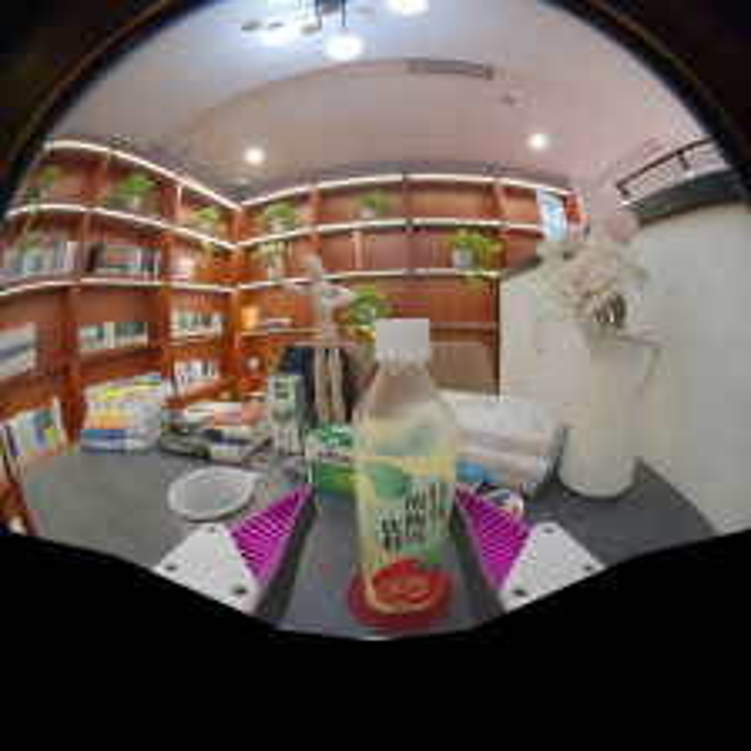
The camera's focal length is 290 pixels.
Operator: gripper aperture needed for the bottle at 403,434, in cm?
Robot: 4.3 centimetres or so.
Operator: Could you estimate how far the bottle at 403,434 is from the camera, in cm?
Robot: The camera is 11.7 centimetres from the bottle at 403,434.
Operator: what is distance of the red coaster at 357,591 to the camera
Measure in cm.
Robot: Approximately 19.6 centimetres.
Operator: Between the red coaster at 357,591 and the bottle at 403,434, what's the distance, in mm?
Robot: Around 181 millimetres.
